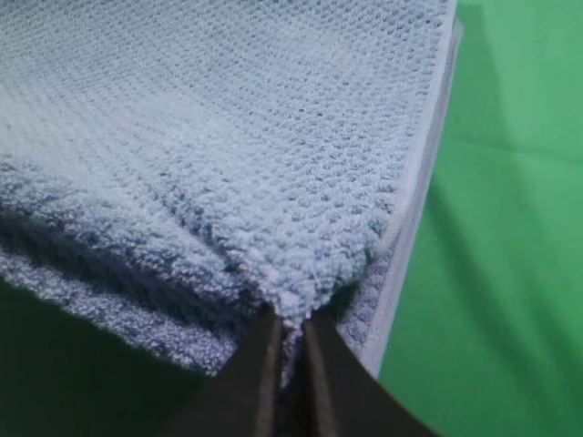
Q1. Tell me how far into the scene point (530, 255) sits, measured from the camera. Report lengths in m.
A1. Roughly 0.294 m.

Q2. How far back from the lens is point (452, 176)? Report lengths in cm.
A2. Roughly 31.6 cm.

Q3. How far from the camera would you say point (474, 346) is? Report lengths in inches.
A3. Roughly 11.1 in.

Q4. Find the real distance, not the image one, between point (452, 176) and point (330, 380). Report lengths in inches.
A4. Roughly 10.3 in.

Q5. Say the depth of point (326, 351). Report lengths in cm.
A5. Roughly 9.2 cm.

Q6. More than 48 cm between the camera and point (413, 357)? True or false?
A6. False.

